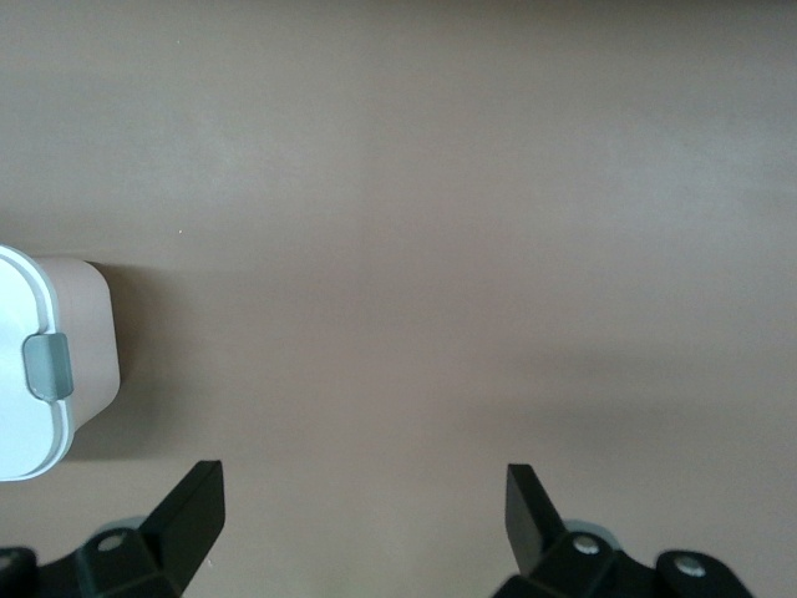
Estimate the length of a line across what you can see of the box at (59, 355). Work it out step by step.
Physical span ≈ 21.4 cm
Endpoints: (59, 258), (59, 461)
Span in the image = 461 − 258 = 203 px
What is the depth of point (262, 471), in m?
0.638
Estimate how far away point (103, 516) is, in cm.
65.0
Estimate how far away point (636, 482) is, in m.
0.637
